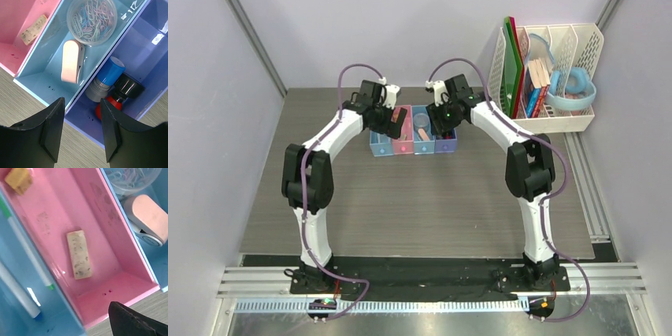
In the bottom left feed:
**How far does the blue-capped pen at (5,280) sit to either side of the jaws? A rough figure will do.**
left: 2 in

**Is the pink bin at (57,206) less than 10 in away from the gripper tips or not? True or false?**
true

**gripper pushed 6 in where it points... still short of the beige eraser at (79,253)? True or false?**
false

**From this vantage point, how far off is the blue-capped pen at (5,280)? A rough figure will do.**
9 in

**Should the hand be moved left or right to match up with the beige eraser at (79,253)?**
right

